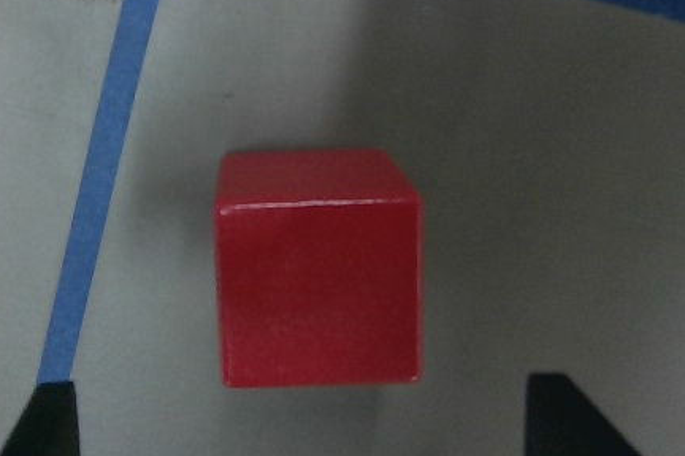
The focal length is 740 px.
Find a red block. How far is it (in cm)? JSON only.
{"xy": [317, 227], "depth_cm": 16.7}
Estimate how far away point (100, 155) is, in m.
0.217
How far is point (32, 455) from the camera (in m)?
0.112
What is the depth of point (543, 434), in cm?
12.8
